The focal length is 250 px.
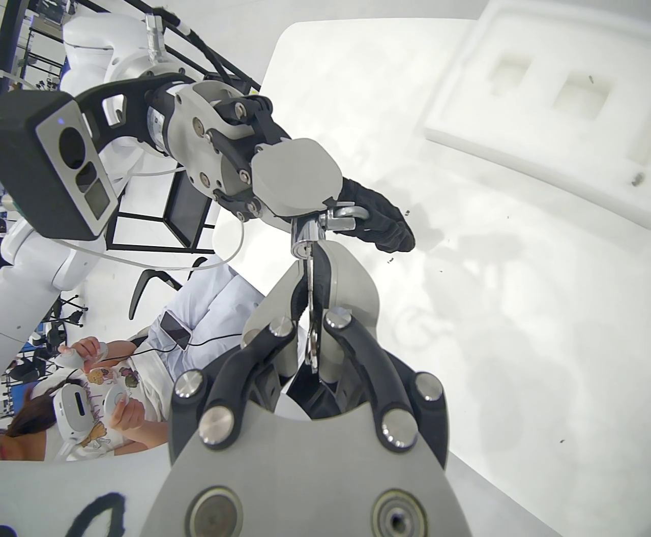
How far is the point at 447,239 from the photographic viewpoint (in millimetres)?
360

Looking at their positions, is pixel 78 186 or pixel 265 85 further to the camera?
pixel 265 85

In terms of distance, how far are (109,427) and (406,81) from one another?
108.7 centimetres

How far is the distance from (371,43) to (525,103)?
0.987 feet

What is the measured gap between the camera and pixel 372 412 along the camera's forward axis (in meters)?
0.062

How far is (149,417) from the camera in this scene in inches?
27.90

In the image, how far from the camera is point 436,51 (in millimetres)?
365

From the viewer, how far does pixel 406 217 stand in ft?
1.296

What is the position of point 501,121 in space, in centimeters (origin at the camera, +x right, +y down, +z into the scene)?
(24.1, -17.9, 29.4)

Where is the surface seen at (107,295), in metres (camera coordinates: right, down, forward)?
(-2.721, 0.467, 3.023)

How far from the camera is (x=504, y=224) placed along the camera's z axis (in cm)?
32.0

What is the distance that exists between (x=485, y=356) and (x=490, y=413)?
0.267 ft

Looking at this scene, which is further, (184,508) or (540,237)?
(540,237)

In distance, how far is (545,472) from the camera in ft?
0.914

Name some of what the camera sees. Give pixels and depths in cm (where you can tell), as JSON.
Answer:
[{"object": "key", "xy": [311, 310]}, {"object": "foam tray", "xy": [535, 117], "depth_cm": 27.5}]

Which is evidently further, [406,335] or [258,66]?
[258,66]

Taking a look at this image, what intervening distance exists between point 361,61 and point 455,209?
334 mm

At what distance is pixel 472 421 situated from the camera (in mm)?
334
